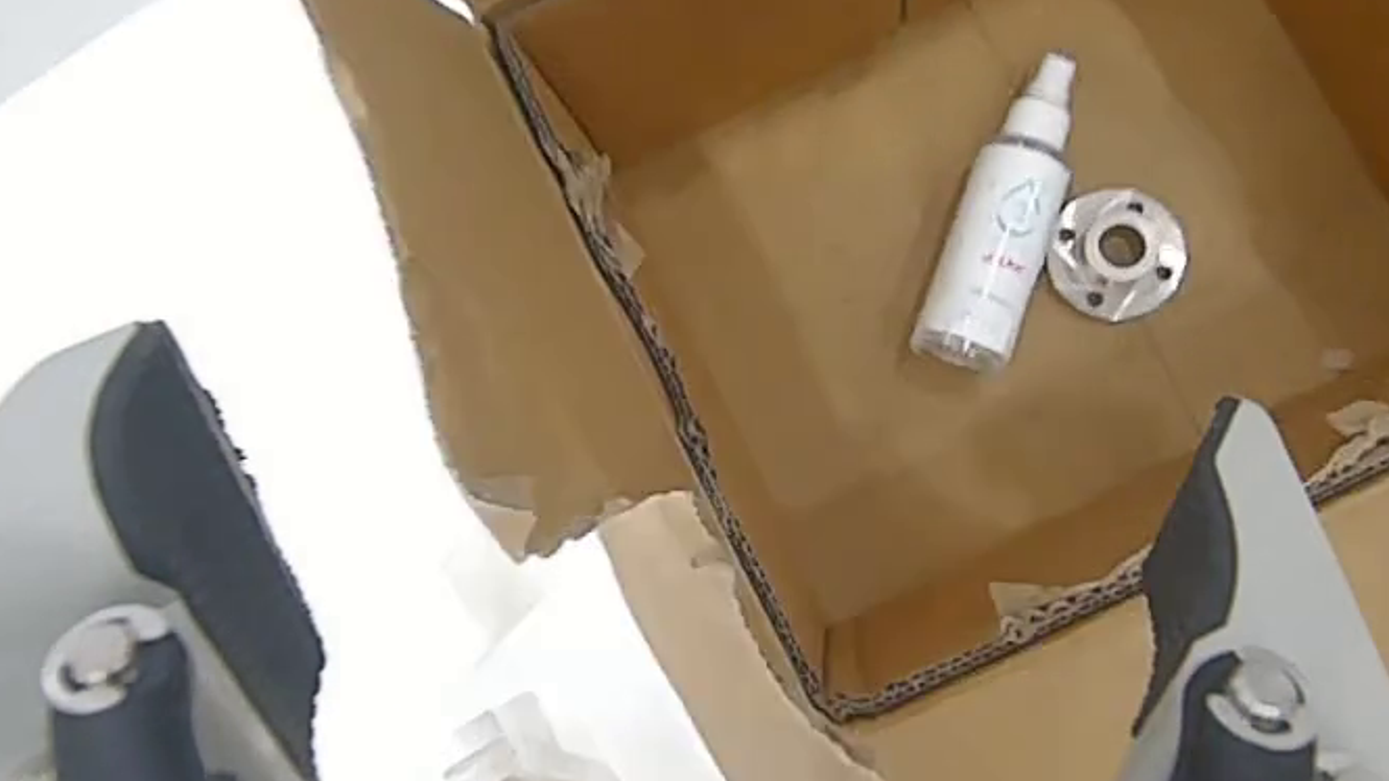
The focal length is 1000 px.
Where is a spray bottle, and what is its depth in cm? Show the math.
Pixel: (1003, 230)
Endpoints: (954, 366), (1064, 55)
Span in pixels = √((1064 - 954)² + (366 - 55)²) = 330 px
Physical span ≈ 13.9 cm
Depth = focal length · physical span / span in pixels = 1000 · 13.9 / 330 = 42.1 cm
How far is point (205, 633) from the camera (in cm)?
8.7
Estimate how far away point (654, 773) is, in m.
0.429
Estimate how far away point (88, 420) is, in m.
0.088
